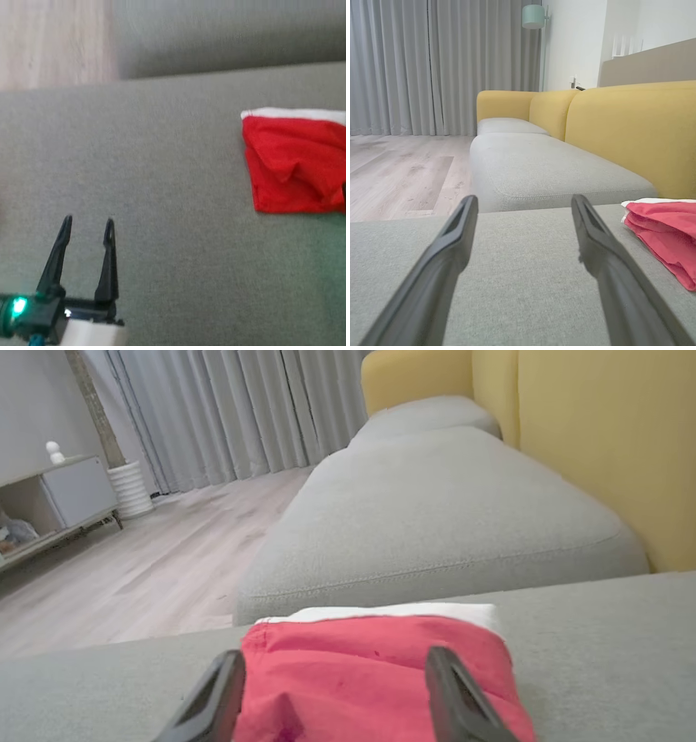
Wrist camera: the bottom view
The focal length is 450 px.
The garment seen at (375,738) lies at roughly 0.18 m from the camera.
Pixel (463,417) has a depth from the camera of 1.80 m.
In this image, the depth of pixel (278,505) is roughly 2.68 m.
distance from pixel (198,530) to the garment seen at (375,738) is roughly 2.52 m
